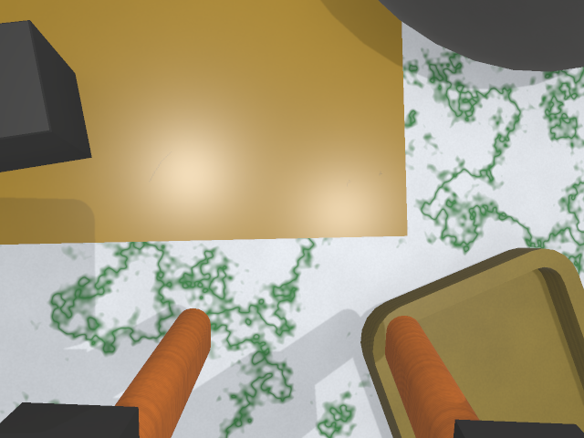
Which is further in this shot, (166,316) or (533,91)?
(533,91)

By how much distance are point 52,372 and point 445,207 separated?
144mm

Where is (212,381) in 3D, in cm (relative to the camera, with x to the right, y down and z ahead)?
(-2.7, 5.4, 15.1)

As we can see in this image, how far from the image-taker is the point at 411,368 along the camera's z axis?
107 millimetres

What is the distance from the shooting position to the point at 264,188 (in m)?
0.156

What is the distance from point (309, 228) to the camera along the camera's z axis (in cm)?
15.9

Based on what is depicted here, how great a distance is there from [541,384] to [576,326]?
0.025 m

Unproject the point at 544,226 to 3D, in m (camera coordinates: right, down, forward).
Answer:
(0.097, 0.003, 0.175)

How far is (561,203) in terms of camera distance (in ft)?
0.578

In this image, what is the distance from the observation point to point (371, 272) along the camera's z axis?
162mm

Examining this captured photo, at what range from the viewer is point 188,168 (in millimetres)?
152

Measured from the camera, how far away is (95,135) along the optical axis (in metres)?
0.148

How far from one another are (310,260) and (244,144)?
4.6 cm

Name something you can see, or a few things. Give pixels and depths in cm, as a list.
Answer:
- tray [495, 338]: 16.6 cm

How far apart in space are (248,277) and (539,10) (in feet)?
0.470

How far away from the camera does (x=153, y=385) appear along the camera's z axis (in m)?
0.093
